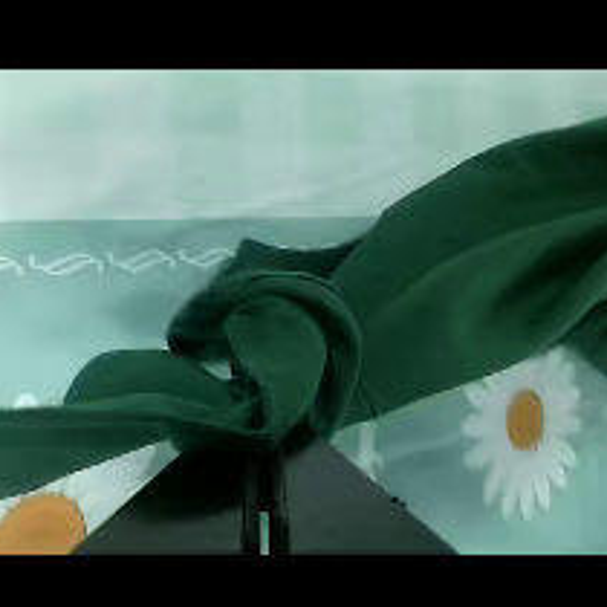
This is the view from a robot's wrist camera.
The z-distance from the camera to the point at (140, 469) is 0.311 metres.
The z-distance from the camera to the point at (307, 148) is 0.375 metres.
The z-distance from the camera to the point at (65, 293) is 0.299 metres.
